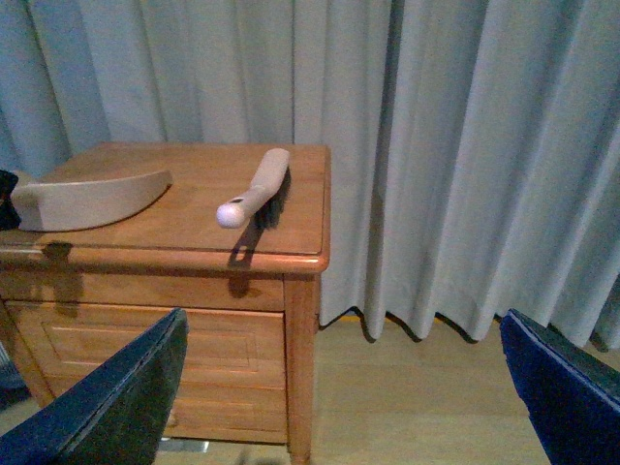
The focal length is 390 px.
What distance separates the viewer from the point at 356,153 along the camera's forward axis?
804mm

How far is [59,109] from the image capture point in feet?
2.538

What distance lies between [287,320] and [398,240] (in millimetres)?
482

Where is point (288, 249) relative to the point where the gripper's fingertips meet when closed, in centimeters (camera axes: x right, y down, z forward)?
(-3.3, -0.8, 34.4)

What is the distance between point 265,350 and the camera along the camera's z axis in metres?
0.540

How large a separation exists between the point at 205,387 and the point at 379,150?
1.813 feet

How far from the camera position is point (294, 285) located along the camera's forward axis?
1.534ft

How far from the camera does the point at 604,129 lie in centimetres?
72.5

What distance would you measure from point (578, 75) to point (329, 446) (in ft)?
2.710

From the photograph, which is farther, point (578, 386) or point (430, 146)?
point (430, 146)

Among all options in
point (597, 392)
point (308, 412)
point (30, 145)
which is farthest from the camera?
point (30, 145)

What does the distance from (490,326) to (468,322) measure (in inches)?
2.54

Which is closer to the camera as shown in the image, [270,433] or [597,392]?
[597,392]

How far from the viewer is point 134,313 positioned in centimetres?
51.2

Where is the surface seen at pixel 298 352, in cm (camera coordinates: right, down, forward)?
(-1.5, 15.9, 53.1)

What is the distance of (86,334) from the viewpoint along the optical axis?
540 millimetres

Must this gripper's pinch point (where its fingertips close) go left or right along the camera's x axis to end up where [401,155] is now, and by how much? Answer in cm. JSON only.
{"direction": "right", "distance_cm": 17.0}

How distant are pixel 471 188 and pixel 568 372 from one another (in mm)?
803

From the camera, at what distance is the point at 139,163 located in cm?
63.9

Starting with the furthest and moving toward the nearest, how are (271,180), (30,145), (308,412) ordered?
(30,145), (308,412), (271,180)

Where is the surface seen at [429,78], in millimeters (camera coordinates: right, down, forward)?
(222, -293, 713)

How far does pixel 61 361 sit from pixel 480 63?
32.56 inches

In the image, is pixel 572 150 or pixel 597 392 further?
pixel 572 150

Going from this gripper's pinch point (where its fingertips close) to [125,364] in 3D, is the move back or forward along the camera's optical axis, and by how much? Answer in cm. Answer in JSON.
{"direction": "back", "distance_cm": 2.3}

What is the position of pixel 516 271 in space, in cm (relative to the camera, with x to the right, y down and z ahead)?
(51.2, 8.8, 95.0)

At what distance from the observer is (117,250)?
443 millimetres

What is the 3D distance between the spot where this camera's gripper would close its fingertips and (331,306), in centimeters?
95.1
